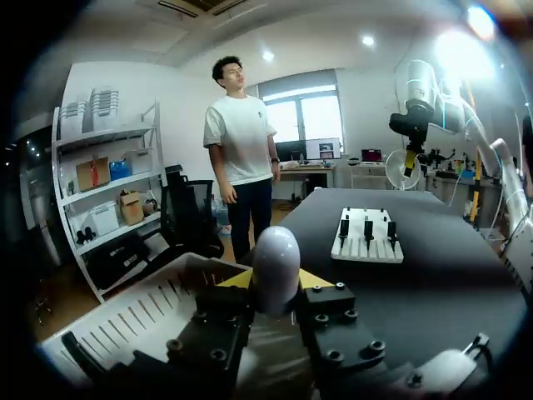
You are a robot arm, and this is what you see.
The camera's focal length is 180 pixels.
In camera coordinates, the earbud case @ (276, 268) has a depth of 3.2in.
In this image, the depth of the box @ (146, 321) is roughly 6.3in.
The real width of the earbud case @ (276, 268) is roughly 1.0in.
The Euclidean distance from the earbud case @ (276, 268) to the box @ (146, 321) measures 9.7in.
